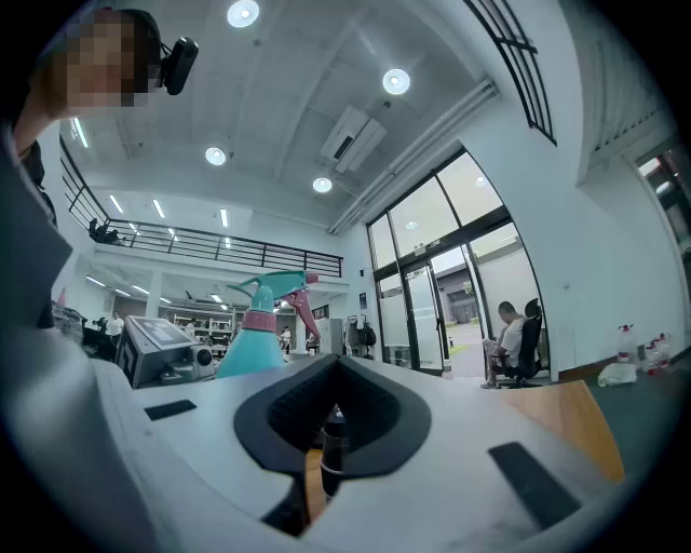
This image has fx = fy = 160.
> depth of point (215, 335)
4.88 m
